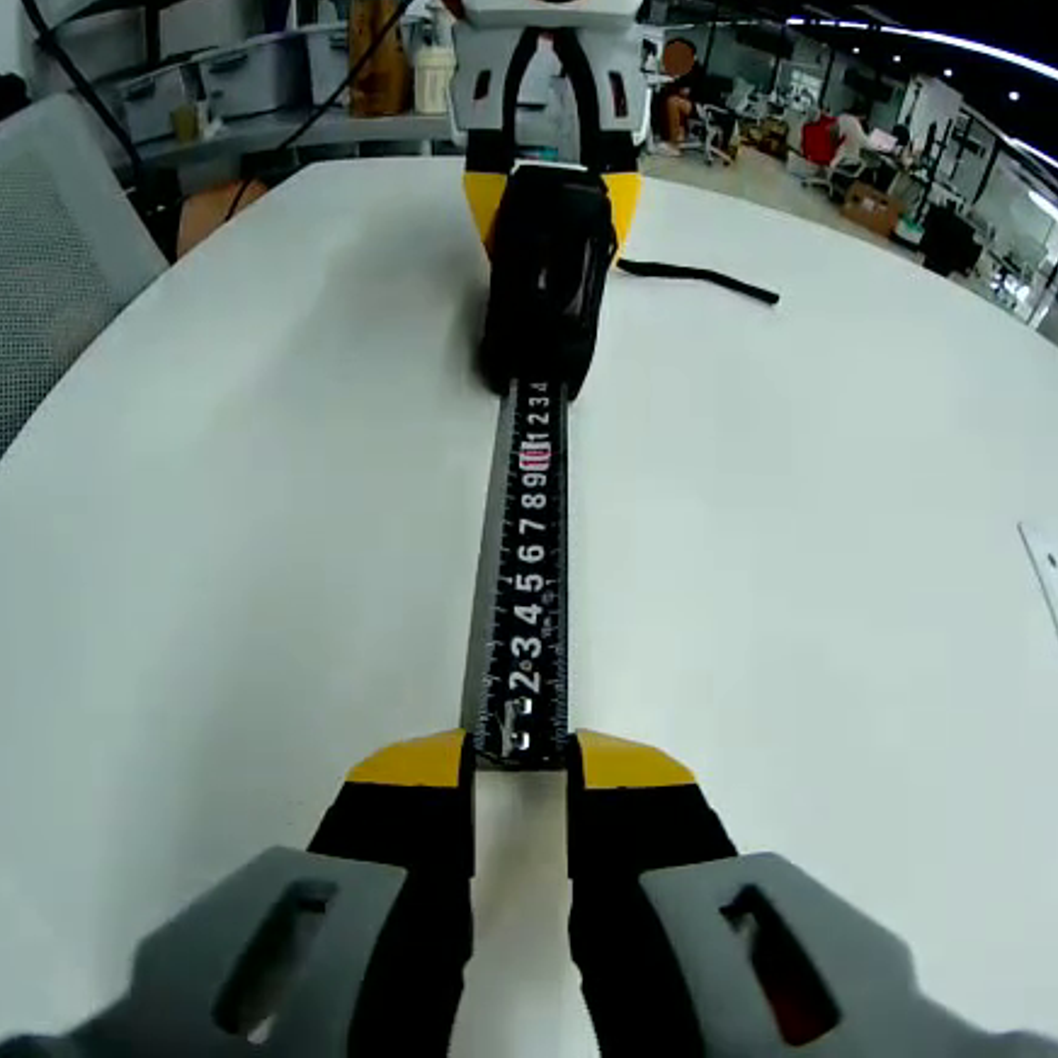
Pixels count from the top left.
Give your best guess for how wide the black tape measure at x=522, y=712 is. ~2.3 cm.
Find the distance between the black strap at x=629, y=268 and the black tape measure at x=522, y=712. ~27.1 cm.
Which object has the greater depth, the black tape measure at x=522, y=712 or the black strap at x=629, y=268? The black strap.
